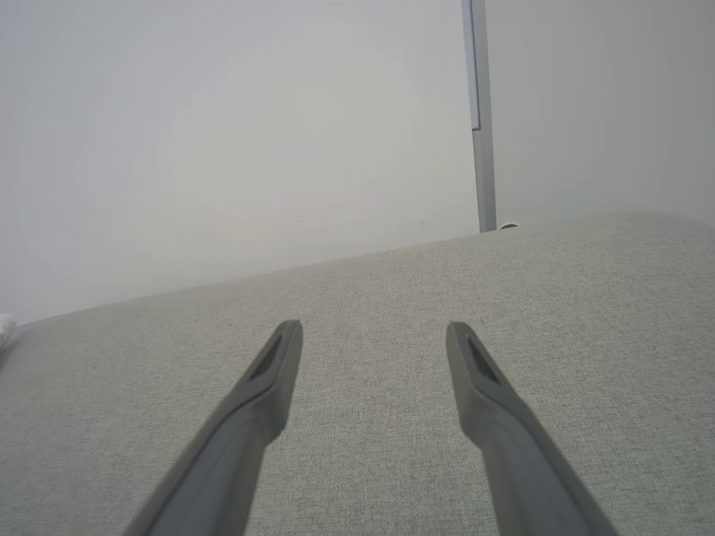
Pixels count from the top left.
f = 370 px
**Question:** distance from camera to the surface at (315,511), in m? Roughly is fine. Answer in a sentence.
**Answer:** The surface at (315,511) sits 0.21 m from the camera.

**Question:** Is the surface at (548,252) in excess of 0.21 m from the lens?
**Answer:** Yes.

**Question:** Give me the depth of the surface at (106,83). [m] Roughly is fine. Answer in a sentence.
**Answer:** The surface at (106,83) has a depth from the camera of 0.59 m.

**Question:** How far is the surface at (497,313) from where the picture was taken, in m? Roughly is fine. Answer in a sentence.
**Answer:** The camera sees the surface at (497,313) at a depth of 0.31 m.

**Question:** What's the distance from my viewpoint to the surface at (352,353), in m? Roughly is fine. Answer in a sentence.
**Answer:** In this image, the depth of the surface at (352,353) is roughly 0.30 m.

**Question:** What's the additional depth of the surface at (350,228) compared with the surface at (494,21), in m? Roughly is fine. Answer in a sentence.
**Answer:** With the surface at (494,21) set to zero depth, the surface at (350,228) sits at 0.14 m.

